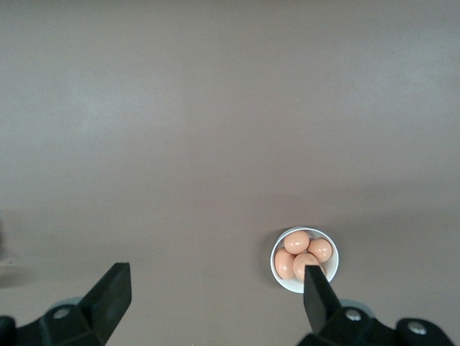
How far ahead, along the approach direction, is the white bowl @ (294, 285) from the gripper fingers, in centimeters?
33.2 centimeters in the pointing direction.
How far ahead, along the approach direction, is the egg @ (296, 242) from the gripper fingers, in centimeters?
32.8 centimeters in the pointing direction.
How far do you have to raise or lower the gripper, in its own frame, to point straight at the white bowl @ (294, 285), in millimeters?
Move 193 millimeters down.
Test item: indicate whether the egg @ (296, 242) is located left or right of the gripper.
Easy: right.
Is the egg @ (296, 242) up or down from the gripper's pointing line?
You'd move down.
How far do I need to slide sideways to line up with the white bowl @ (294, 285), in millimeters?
That's 111 millimeters right.
